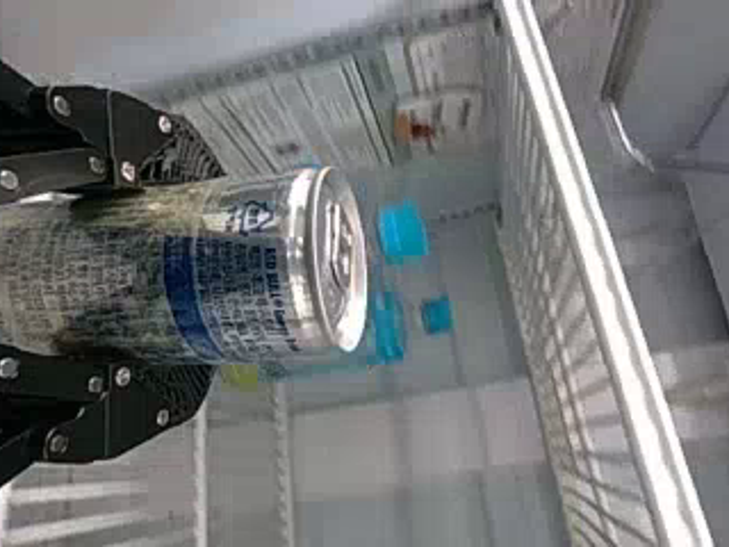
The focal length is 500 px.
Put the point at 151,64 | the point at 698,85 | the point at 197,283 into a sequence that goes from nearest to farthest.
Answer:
the point at 197,283 < the point at 151,64 < the point at 698,85

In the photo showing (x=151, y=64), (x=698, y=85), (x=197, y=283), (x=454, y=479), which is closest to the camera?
(x=197, y=283)

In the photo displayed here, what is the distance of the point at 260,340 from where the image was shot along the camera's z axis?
0.428ft

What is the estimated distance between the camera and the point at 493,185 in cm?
51.2

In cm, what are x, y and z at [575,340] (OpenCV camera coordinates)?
(12.5, 4.0, 28.8)

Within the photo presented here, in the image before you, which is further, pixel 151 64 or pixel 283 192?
pixel 151 64

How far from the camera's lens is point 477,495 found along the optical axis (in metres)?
0.495

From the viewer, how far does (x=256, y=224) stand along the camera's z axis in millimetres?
126

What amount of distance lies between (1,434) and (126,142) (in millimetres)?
77

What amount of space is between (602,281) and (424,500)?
38.4cm

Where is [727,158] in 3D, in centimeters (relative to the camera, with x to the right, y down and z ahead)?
(32.4, -10.3, 42.6)

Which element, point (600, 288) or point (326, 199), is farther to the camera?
point (600, 288)

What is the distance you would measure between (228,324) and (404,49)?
267mm

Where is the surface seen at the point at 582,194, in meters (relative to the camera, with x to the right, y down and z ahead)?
(0.094, -0.034, 0.209)

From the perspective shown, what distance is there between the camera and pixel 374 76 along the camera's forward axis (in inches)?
13.80

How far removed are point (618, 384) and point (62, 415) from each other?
17.8cm

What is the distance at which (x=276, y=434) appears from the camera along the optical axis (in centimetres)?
54.3

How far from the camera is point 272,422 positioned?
545 millimetres

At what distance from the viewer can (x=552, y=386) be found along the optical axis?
1.362ft

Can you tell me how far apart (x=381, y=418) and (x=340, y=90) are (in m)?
0.337

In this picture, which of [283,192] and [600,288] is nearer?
[283,192]

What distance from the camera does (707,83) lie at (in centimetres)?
39.4

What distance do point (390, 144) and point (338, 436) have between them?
1.020ft
